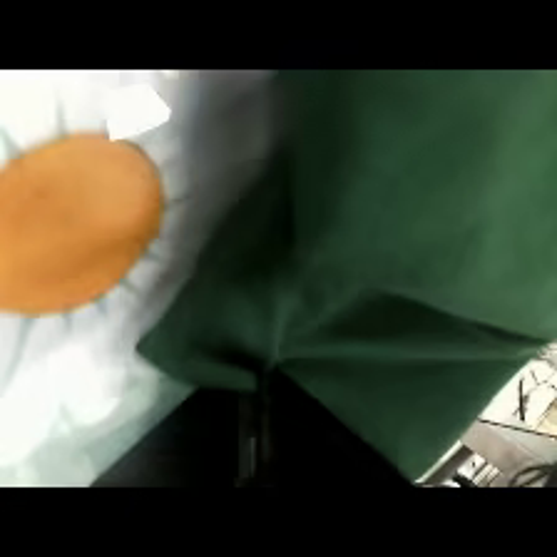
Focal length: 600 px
- I need the actual distance from the surface at (133, 319) to the surface at (180, 140), not the on-screen one.
- 0.047 m
- Give an estimate of the distance between the surface at (100, 234) and the surface at (110, 379).
- 0.048 m
- Camera distance of the surface at (167, 309)?
- 0.149 m
- Which one is farther, camera-wise: the surface at (167, 140) or the surface at (133, 319)?
- The surface at (133, 319)
- In this picture, how far from the camera is the surface at (110, 379)?
- 0.153 m
- Tell me the distance from the camera to the surface at (53, 277).
- 0.119 m
- i need the depth for the surface at (180, 140)
- 0.118 m
